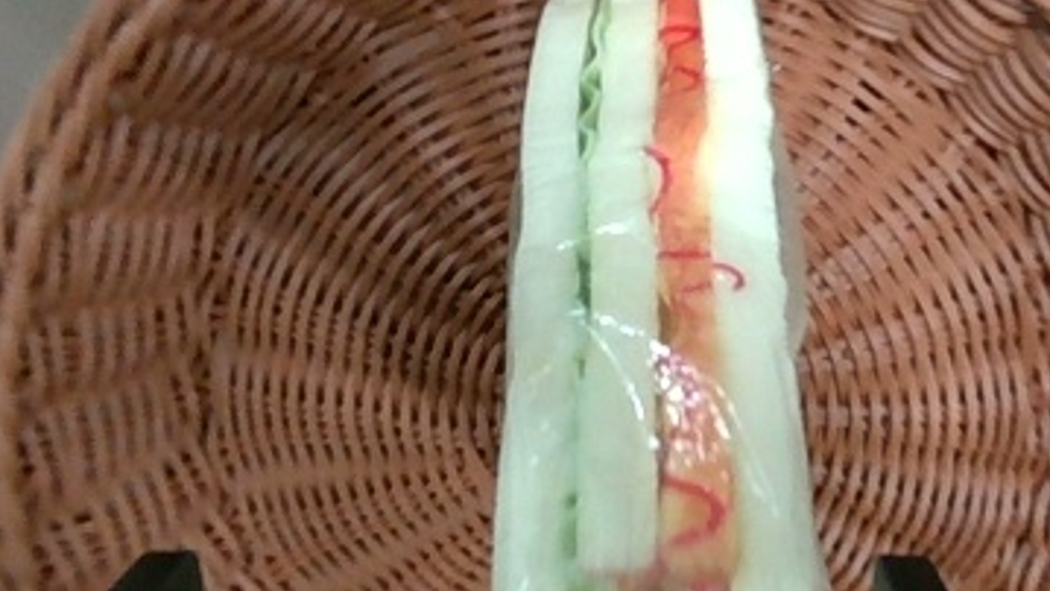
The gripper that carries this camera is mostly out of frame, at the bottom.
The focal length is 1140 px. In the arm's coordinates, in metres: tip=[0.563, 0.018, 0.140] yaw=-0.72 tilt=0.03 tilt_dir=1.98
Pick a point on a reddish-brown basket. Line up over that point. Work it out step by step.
Reddish-brown basket: at (235, 294)
Spot straight below the gripper: (562, 499)
Error right in the picture ≈ -0.091 m
Error up in the picture ≈ 0.013 m
Picture right, in the arm's axes = (cos(yaw), sin(yaw)) = (cos(-0.72), sin(-0.72)) = (0.752, -0.659)
Picture up, in the arm's axes = (-sin(yaw), cos(yaw)) = (0.659, 0.752)
Move = error right × picture right + error up × picture up = -0.091 × (0.752, -0.659) + 0.013 × (0.659, 0.752) = (-0.060, 0.070) m
Goal = tip + move = (0.563, 0.018) + (-0.060, 0.070) = (0.503, 0.088) m
Length of the move = √((-0.060)² + 0.070²) = 0.092 m
Lined up before moving (within 0.02 m)? 0.092 ≥ 0.02, so no
